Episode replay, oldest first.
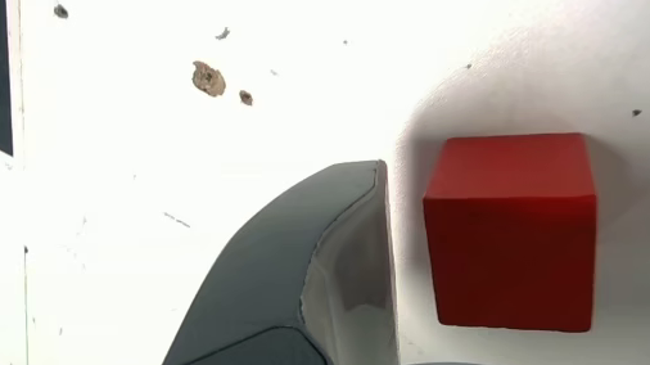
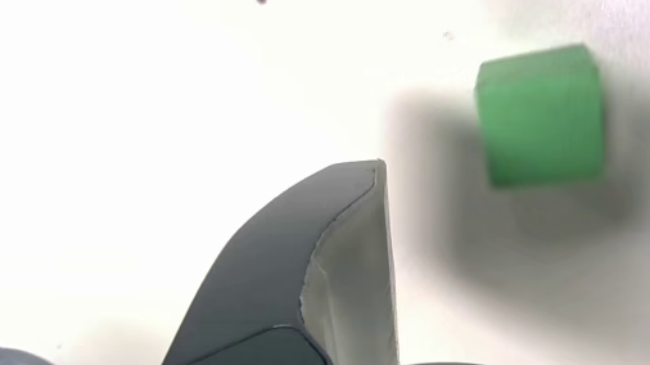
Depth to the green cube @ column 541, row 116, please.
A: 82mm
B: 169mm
B: 169mm
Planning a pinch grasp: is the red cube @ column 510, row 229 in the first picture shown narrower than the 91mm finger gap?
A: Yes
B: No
A: Yes
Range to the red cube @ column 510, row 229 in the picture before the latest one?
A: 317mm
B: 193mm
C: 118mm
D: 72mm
C: 118mm
